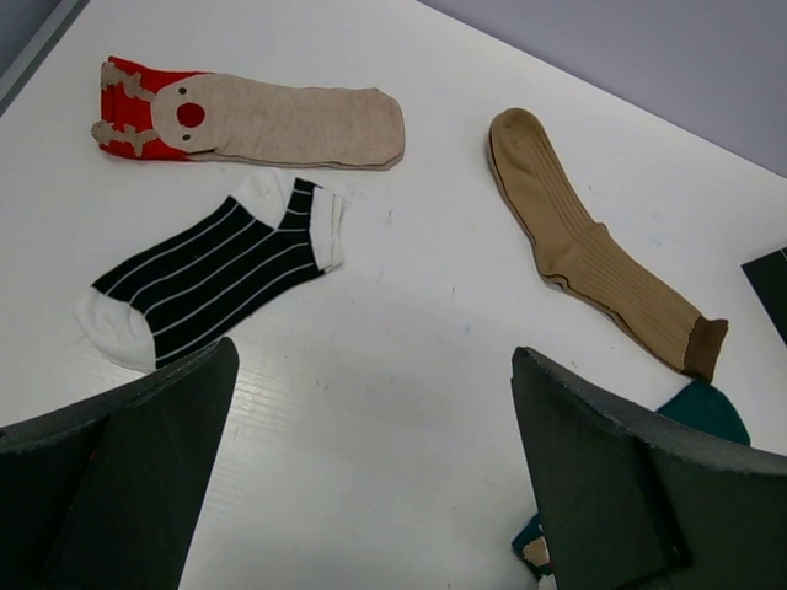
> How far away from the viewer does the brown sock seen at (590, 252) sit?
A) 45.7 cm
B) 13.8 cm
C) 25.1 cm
A) 45.7 cm
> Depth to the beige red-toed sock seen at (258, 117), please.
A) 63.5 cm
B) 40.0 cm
B) 40.0 cm
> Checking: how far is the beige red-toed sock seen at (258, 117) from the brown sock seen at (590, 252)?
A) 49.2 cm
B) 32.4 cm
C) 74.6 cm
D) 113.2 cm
B) 32.4 cm
